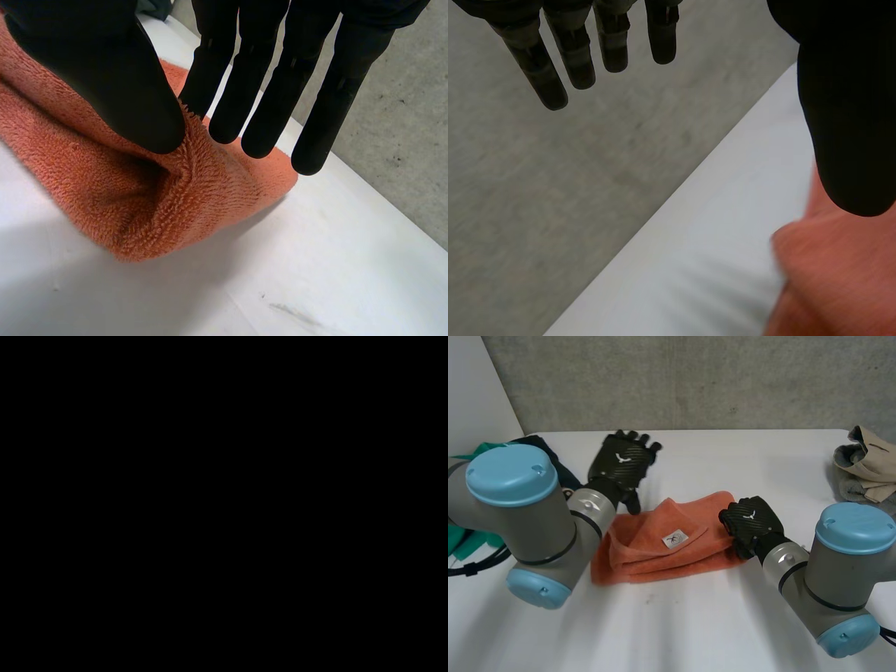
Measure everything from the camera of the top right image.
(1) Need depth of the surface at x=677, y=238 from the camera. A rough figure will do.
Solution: 481 mm, roughly.
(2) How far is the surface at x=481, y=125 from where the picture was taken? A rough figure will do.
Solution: The depth is 541 mm.
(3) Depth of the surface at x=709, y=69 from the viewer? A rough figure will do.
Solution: That's 755 mm.
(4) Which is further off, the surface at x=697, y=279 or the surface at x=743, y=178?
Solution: the surface at x=743, y=178
